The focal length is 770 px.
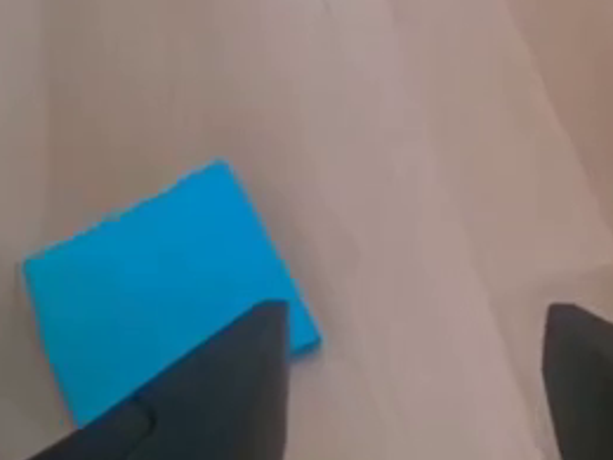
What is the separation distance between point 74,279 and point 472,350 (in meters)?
0.130

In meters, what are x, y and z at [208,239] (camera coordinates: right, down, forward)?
(-0.032, 0.003, 0.253)

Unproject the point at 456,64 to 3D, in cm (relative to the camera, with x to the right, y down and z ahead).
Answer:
(5.9, -6.4, 29.4)

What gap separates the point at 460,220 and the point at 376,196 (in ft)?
0.101

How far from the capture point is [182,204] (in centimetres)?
26.1

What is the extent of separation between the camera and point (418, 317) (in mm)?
244

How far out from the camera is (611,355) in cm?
8.7

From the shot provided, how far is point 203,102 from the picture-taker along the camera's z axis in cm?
29.4

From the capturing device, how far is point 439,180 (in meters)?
0.269

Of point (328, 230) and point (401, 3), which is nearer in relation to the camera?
point (328, 230)

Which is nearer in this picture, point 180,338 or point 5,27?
point 180,338

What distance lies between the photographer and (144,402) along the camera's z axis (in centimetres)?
7.5

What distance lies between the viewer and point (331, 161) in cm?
27.6

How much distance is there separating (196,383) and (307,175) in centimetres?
19.8

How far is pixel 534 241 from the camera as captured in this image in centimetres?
25.4

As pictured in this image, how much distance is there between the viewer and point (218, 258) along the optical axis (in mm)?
250

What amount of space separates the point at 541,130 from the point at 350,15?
0.093 metres

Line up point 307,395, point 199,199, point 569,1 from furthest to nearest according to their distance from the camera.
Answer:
point 569,1
point 199,199
point 307,395

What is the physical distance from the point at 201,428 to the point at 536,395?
0.590ft

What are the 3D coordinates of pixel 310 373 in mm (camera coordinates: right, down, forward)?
(2, 45, 237)

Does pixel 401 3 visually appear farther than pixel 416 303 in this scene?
Yes

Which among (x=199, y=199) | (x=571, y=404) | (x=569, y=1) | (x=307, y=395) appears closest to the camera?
(x=571, y=404)

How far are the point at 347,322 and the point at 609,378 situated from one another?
163 millimetres
